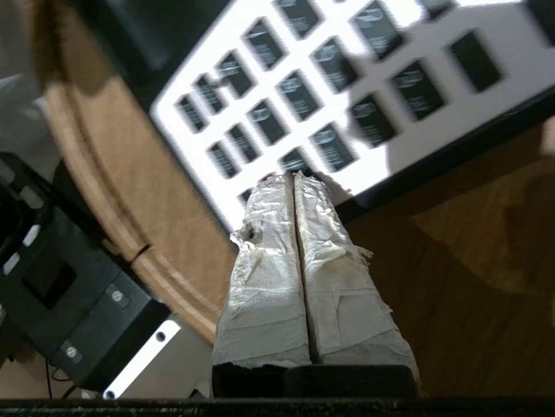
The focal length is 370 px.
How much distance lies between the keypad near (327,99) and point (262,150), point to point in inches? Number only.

1.2

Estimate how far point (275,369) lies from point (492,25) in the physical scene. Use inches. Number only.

3.7

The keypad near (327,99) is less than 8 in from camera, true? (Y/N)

Y

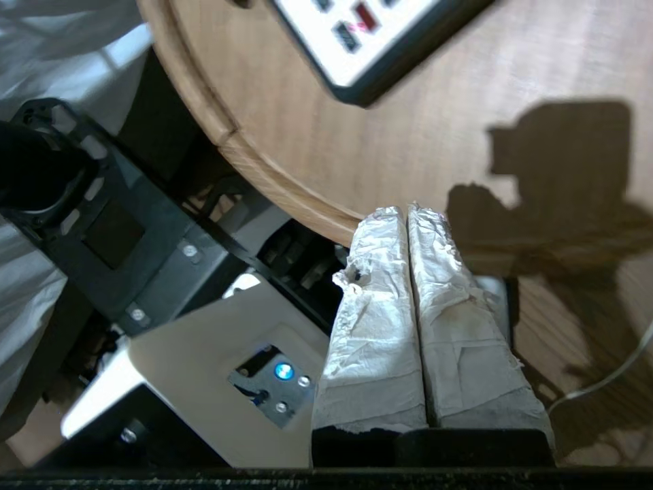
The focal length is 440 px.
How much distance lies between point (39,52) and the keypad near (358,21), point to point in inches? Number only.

18.6

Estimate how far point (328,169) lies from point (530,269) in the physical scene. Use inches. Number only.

5.0

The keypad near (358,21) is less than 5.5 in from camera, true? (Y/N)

N

